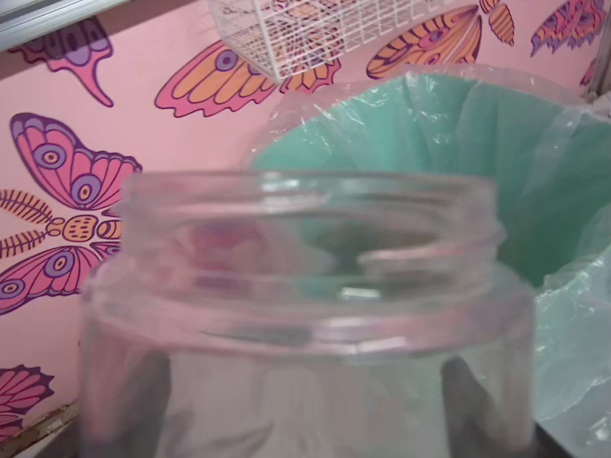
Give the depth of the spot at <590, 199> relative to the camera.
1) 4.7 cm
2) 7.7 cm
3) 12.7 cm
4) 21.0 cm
4) 21.0 cm
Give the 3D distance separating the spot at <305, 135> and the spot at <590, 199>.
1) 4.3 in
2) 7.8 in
2) 7.8 in
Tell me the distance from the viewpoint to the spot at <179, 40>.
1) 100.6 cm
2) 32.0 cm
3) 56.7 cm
2) 32.0 cm
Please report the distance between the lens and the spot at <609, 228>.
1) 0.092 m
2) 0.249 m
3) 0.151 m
3) 0.151 m
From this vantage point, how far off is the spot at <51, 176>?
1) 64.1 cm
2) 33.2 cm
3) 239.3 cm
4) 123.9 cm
2) 33.2 cm
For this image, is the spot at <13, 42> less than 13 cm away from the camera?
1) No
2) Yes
1) No
